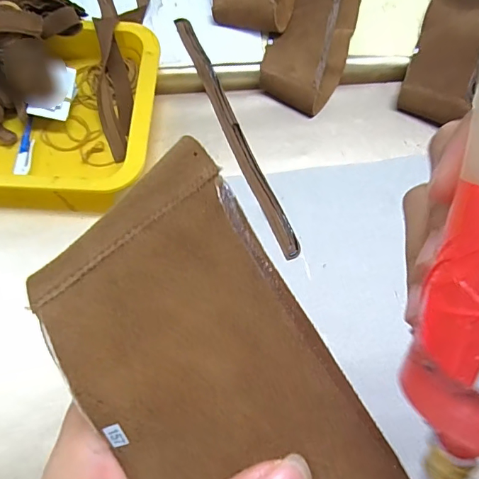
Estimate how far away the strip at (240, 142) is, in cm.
47.8
